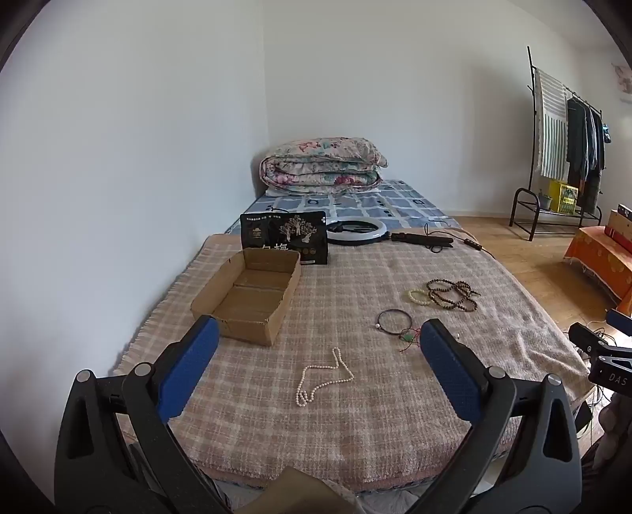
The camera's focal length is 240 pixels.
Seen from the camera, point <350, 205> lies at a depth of 121.9 cm.
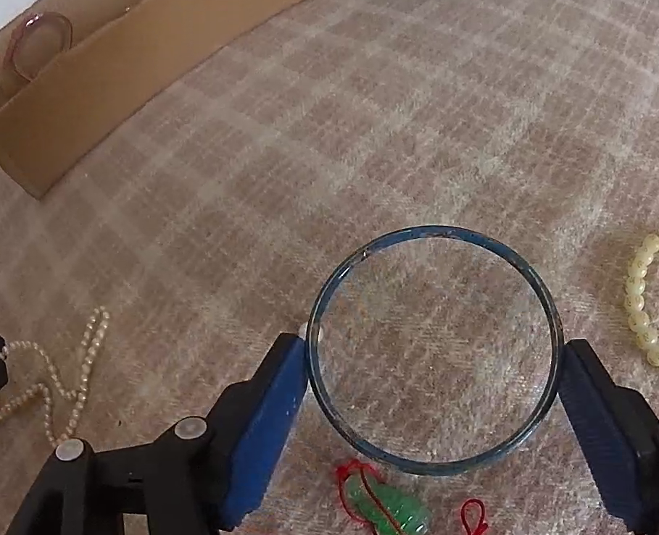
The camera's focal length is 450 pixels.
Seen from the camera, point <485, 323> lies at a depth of 14.8 cm.
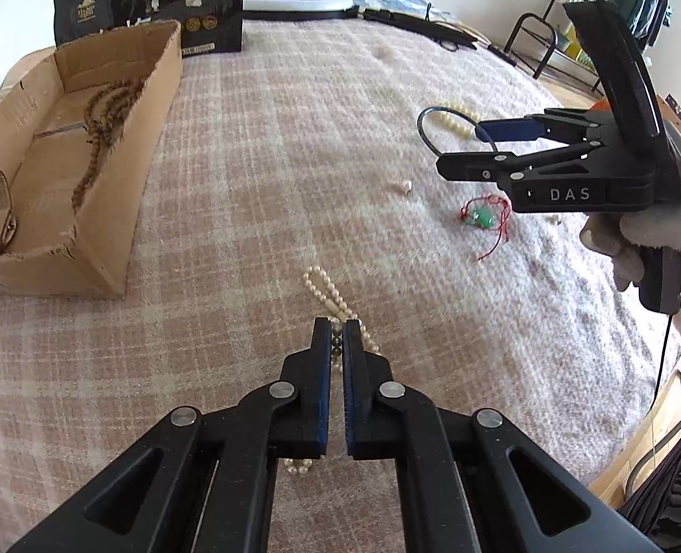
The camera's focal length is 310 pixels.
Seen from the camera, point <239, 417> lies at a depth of 7.0 cm.
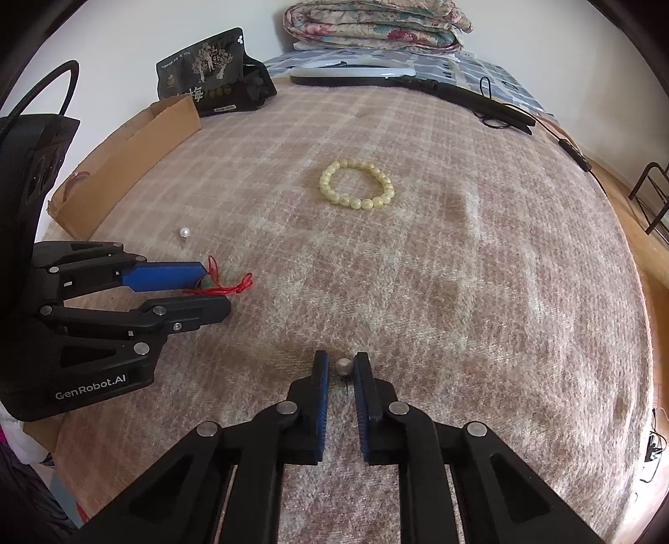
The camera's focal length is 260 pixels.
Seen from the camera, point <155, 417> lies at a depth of 11.3 cm.
